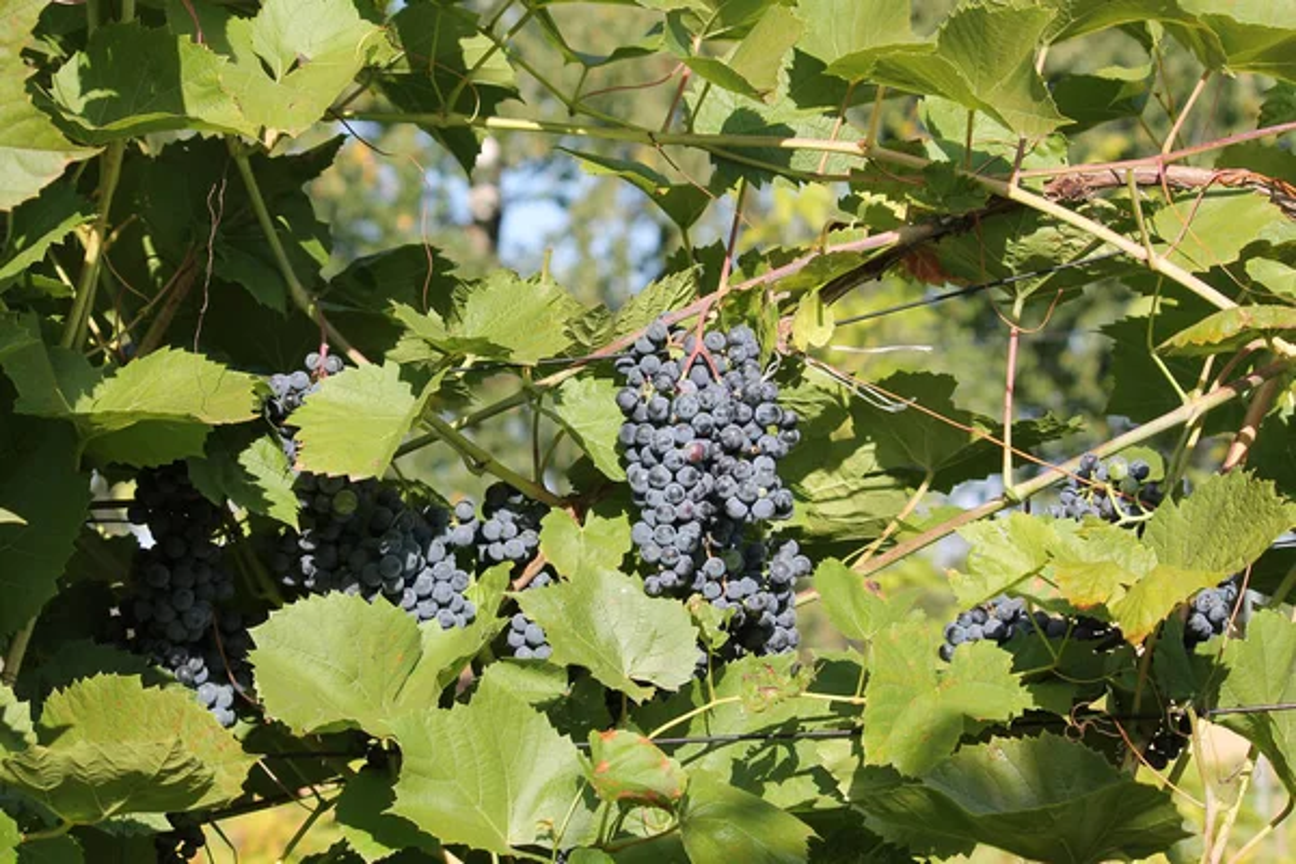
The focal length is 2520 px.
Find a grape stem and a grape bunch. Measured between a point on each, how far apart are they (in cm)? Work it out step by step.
Grape stem: pixel (281, 253), depth ≈ 148.8 cm
Grape bunch: pixel (711, 478), depth ≈ 141.1 cm
Offset in the image plane ≈ 28.4 cm
Depth offset = 148.8 - 141.1 = 7.7 cm
Total distance = √(offset in the image plane² + depth offset²) = √(28.4² + 7.7²) = 29.4 cm
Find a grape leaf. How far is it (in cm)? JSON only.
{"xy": [353, 670], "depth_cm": 137.6}
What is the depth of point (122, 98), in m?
1.377
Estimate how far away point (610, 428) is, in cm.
148.0
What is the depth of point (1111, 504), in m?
1.468
